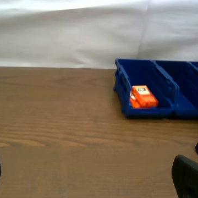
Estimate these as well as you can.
Euclidean distance the orange candy @ (143,96) to the tray @ (174,93)	61 mm
measured depth of the tray @ (174,93)	359 mm
the orange candy @ (143,96) overall length	60 mm
camera range to the orange candy @ (143,96)	383 mm
